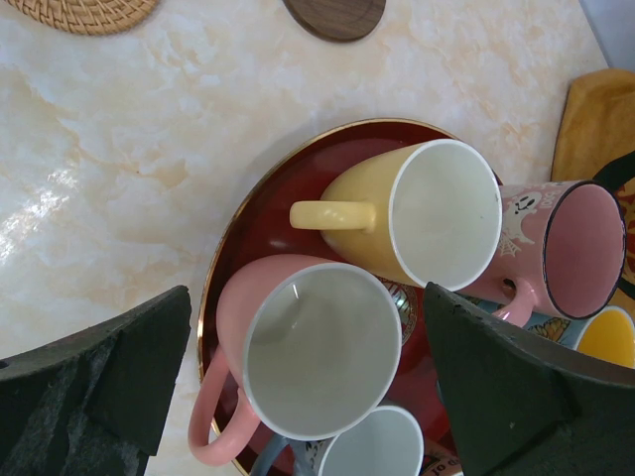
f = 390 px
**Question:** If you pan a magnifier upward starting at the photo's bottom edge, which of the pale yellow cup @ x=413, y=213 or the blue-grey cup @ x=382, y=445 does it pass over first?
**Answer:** the blue-grey cup

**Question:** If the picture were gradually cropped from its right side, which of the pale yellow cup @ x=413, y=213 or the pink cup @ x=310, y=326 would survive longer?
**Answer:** the pink cup

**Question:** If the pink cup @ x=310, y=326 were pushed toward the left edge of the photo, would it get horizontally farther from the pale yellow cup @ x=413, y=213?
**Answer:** yes

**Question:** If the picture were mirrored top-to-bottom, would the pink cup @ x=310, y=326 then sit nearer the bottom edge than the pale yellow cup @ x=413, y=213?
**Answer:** no

